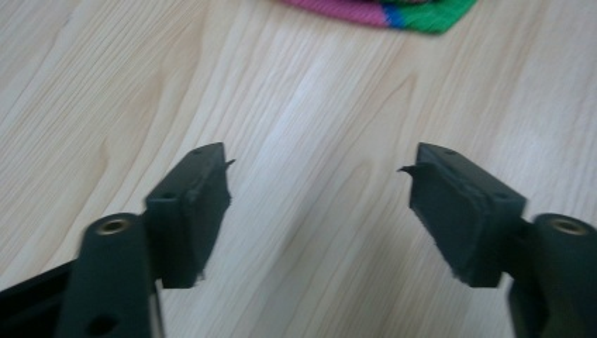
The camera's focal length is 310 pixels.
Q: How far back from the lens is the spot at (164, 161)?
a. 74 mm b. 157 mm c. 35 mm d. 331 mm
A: b
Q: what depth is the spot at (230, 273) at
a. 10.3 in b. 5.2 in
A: b
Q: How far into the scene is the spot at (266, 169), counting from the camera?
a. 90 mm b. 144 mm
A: b
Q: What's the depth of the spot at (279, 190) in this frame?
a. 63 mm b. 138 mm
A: b
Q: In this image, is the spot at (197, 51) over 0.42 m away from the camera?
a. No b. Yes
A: a
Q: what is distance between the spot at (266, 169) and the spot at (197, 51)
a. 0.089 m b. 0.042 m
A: a
